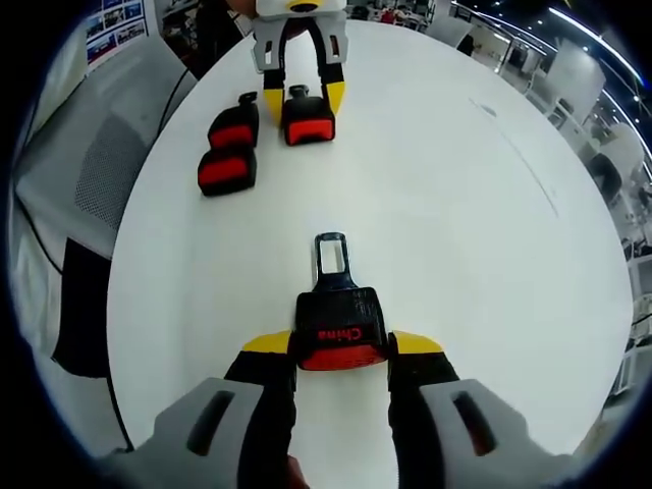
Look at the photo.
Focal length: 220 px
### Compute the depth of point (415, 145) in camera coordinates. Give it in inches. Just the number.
9.0

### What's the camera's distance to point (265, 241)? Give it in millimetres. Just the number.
160

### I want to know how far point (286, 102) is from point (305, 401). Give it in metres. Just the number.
0.277

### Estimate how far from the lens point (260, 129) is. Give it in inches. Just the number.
8.9

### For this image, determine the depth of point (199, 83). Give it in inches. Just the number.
13.3

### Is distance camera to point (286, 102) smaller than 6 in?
no

